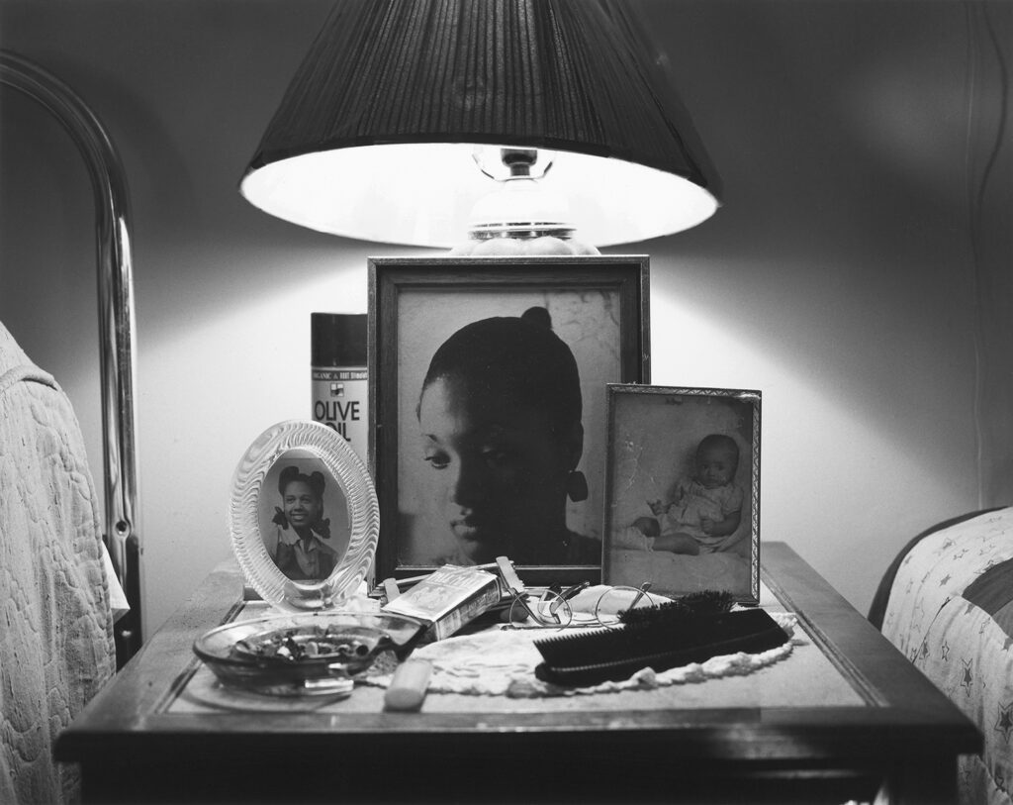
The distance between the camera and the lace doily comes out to one hundred fourteen centimetres.
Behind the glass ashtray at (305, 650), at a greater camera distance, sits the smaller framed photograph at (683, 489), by nineteen centimetres.
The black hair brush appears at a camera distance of one hundred sixteen centimetres.
